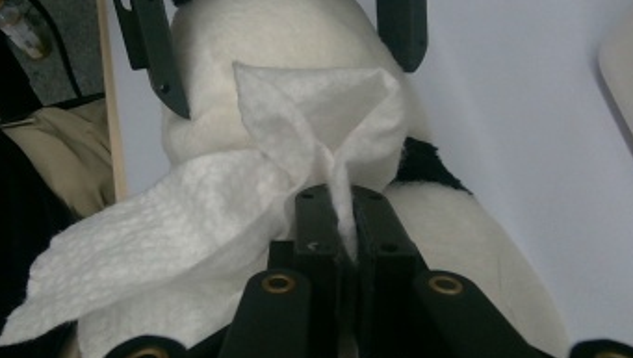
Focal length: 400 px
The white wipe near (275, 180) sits 13.2 cm from the camera.
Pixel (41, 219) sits 31.8 cm from the camera.
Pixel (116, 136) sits 27.0 cm from the camera.
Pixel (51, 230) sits 32.2 cm from the camera.
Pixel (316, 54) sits 15.0 cm from the camera.
